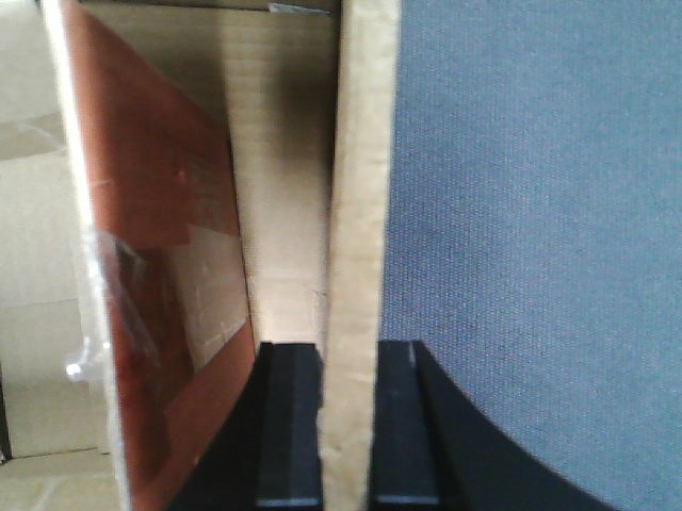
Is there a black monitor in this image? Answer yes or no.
No.
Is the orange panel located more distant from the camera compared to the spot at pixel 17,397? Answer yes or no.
No.
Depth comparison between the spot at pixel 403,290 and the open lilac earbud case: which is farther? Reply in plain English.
I'd need a view that shows the open lilac earbud case, and this one doesn't.
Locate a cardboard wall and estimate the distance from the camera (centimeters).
362,161, 7.5 cm
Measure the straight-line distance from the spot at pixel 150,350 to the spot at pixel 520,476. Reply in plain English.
Looks like 8.7 cm.
